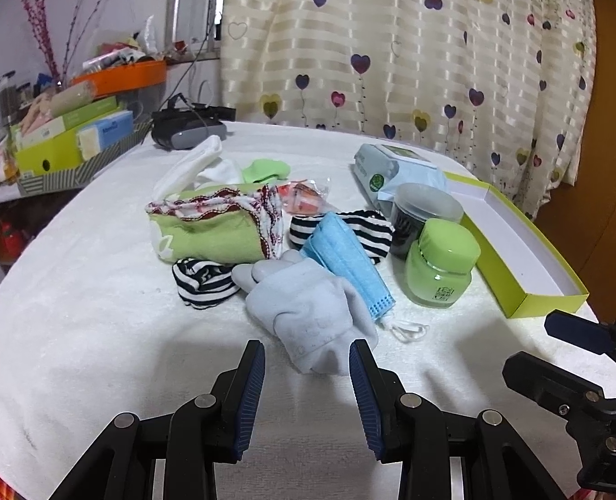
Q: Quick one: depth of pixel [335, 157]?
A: 0.474 m
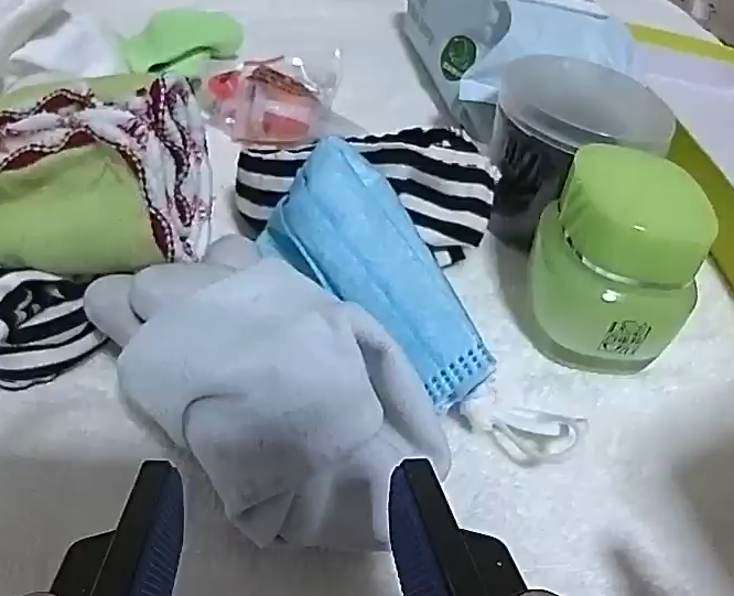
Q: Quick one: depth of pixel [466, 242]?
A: 0.229 m
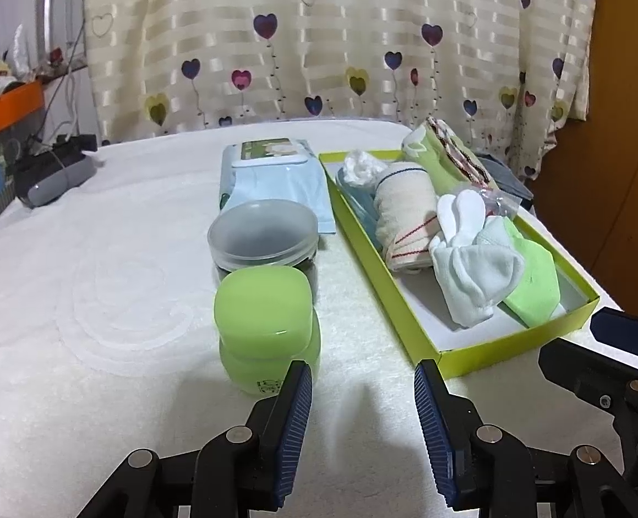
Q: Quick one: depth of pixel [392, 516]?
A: 0.122 m
